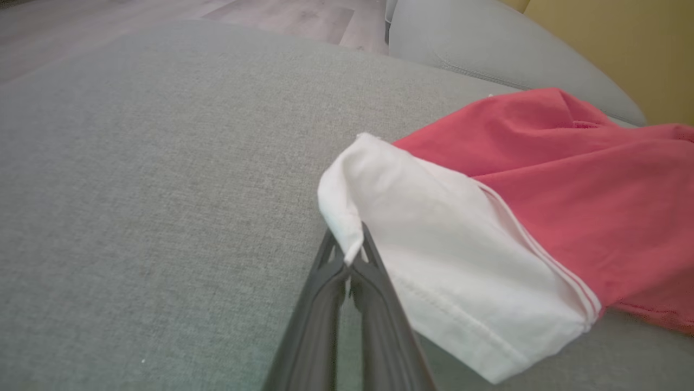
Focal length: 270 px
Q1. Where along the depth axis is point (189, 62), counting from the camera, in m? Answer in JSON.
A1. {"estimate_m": 0.249}

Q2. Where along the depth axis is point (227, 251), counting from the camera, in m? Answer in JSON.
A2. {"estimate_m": 0.135}

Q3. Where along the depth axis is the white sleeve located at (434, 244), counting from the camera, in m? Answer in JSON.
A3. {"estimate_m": 0.118}

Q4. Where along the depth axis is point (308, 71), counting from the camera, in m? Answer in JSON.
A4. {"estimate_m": 0.267}

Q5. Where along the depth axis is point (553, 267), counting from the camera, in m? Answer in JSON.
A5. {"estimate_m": 0.124}

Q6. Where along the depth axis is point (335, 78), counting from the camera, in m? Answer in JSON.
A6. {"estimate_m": 0.265}

